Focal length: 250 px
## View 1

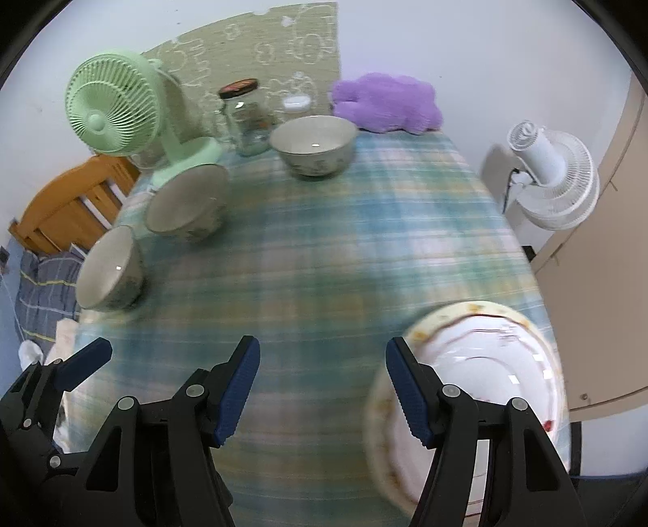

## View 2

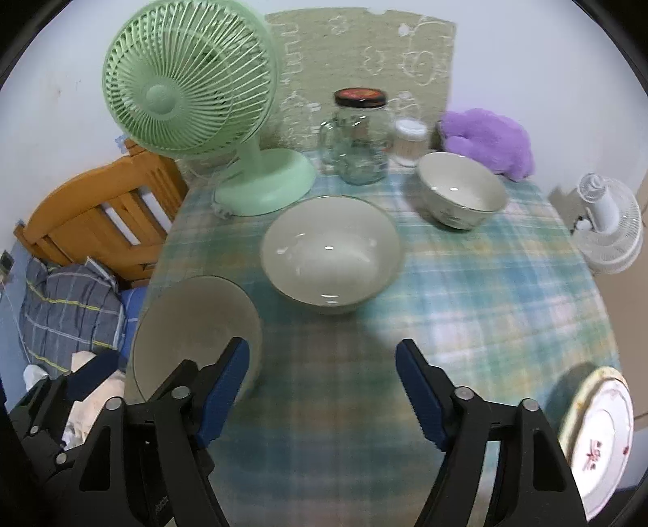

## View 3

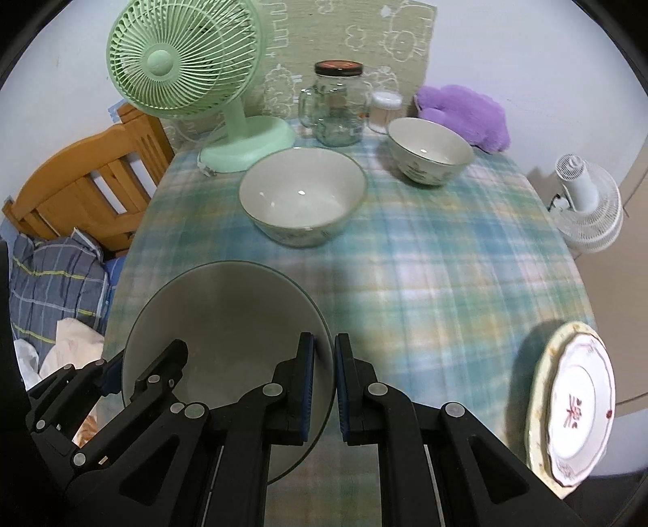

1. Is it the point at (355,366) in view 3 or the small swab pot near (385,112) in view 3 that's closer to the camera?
the point at (355,366) in view 3
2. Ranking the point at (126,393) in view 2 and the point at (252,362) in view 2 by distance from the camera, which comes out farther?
the point at (126,393) in view 2
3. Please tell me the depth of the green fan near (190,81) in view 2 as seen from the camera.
about 14.5 centimeters
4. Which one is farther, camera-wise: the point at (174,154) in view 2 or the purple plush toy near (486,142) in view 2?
the purple plush toy near (486,142) in view 2
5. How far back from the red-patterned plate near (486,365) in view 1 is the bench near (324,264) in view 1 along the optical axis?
about 9.9 centimeters
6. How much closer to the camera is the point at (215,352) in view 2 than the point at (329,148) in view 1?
14.5 centimeters
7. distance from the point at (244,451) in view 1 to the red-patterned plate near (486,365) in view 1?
about 24.0 centimeters
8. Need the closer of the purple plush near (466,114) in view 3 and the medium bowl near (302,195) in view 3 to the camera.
the medium bowl
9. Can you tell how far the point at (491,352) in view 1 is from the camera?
about 18.4 centimeters
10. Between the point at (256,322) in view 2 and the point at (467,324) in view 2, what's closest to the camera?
the point at (256,322) in view 2
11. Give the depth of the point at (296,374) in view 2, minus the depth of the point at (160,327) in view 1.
-3.8 centimeters
